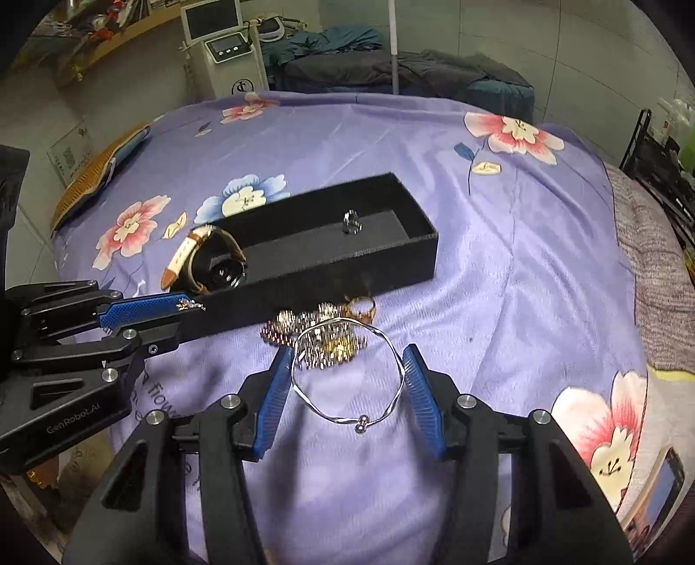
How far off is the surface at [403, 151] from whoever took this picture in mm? 323 mm
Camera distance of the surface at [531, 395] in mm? 116 mm
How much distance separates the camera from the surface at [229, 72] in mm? 1000 mm
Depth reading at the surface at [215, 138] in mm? 468 mm
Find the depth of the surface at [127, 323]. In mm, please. 91 mm
